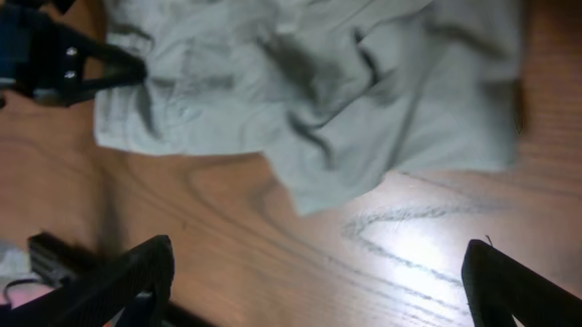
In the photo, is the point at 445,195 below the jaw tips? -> no
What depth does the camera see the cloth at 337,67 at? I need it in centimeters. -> 24.2
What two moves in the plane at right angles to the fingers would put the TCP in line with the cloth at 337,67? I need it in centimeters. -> 1.3 to the right; 2.3 up
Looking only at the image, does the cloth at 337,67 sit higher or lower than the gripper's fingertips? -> higher
